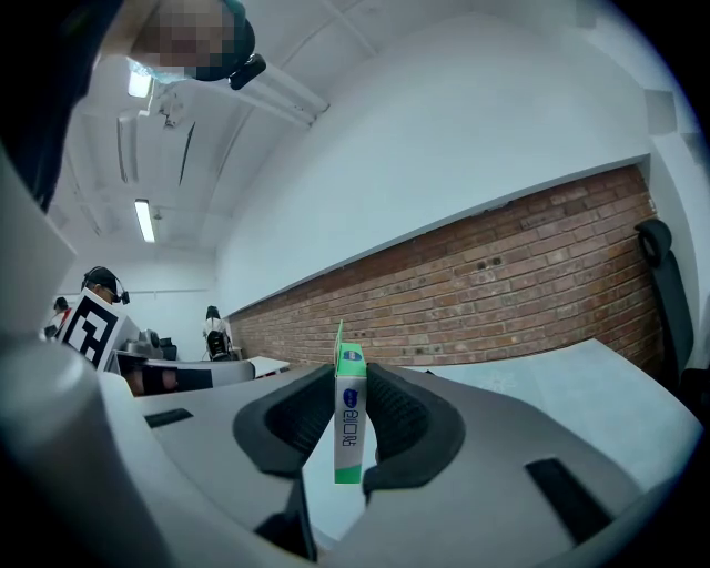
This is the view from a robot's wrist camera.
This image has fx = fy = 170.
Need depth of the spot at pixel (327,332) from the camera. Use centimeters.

Maybe 120.8 centimeters.

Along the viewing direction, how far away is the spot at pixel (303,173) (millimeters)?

Estimated at 1164 millimeters.

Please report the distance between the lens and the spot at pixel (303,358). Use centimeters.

140.3 centimeters.

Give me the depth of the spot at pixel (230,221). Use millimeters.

Somewhere near 2495 millimeters.

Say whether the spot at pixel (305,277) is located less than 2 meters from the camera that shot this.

yes

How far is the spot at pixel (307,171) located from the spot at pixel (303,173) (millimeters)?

That's roughly 57 millimeters.

